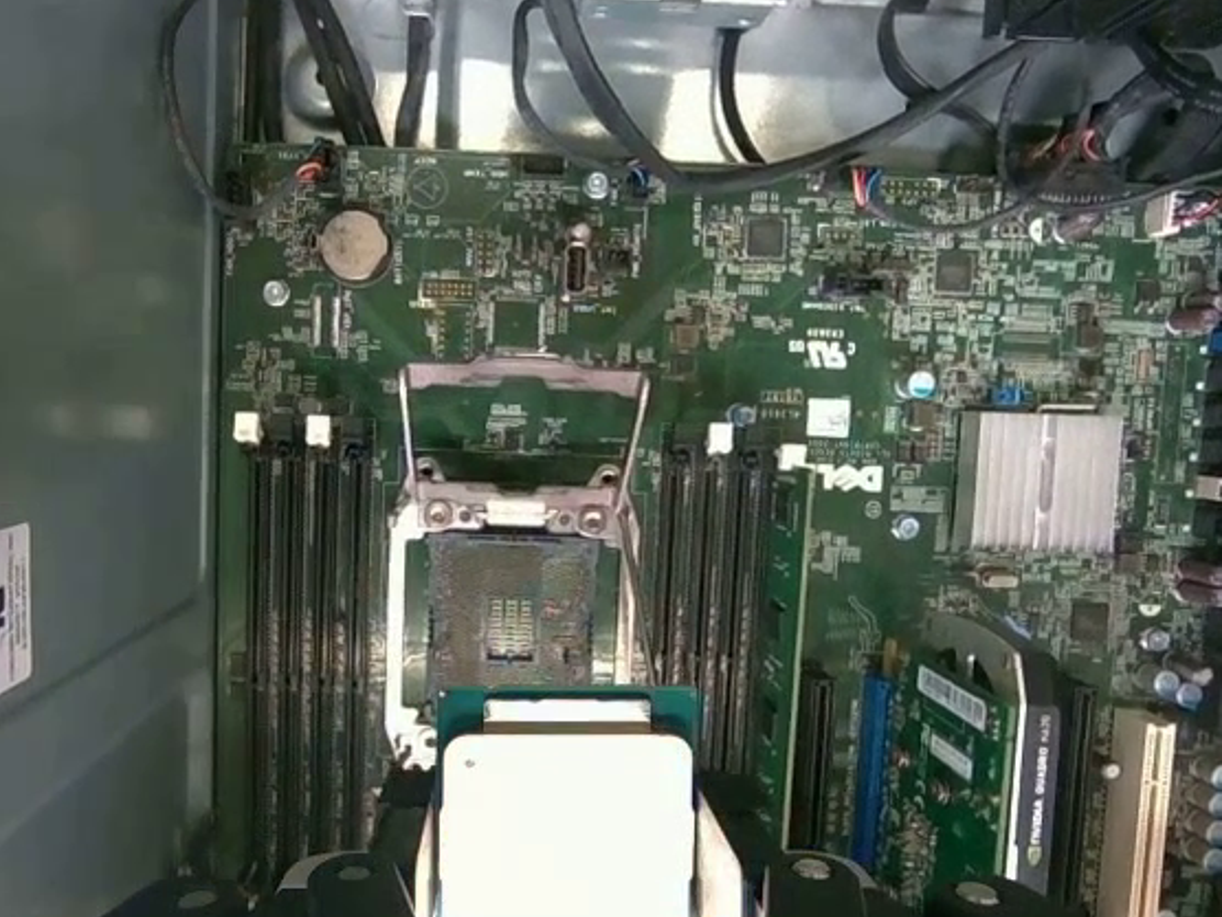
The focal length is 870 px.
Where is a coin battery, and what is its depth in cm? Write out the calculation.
Position in the image: (352, 240)
Edges: (353, 207), (353, 284)
Size in the image = 284 - 207 = 77 px
True size: about 2.2 cm
Depth = focal length * true size / size in the image = 870 * 2.2 / 77 = 24.9 cm
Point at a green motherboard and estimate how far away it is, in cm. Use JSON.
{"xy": [871, 370], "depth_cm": 26.7}
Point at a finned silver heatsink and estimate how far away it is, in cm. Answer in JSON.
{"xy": [1045, 480], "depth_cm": 25.9}
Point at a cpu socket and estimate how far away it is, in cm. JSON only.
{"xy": [517, 623], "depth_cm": 26.7}
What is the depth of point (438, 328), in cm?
26.5
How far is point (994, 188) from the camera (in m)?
0.26
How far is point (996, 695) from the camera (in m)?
0.21
